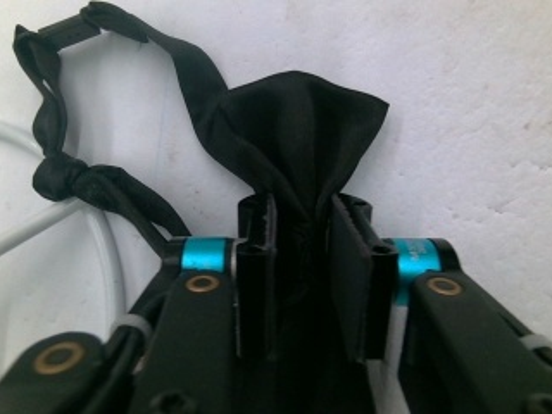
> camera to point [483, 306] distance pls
6.3 cm
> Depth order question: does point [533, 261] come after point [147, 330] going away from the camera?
yes
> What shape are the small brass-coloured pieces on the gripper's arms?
Round, like rings
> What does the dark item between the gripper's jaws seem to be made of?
Smooth, shiny fabric
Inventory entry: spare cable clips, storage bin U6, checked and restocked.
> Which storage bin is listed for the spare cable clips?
The spare cable clips are listed in storage bin U6.
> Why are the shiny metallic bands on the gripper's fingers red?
They aren't red; the shiny metallic bands are blue.
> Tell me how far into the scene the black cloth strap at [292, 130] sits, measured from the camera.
9.3 cm
